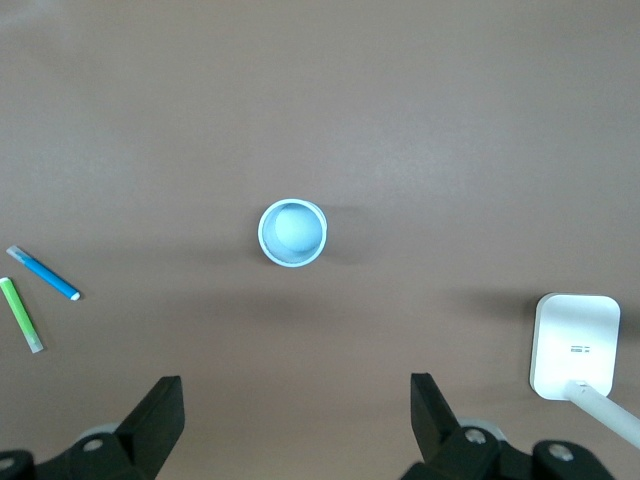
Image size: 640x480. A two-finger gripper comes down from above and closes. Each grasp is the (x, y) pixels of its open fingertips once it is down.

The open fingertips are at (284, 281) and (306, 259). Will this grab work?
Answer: No

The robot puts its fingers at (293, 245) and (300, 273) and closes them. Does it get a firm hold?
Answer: Yes

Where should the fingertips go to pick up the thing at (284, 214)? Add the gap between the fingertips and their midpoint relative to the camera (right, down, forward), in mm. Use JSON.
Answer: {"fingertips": [[308, 195], [317, 260]], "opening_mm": 90, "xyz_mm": [-12, -18, 531]}

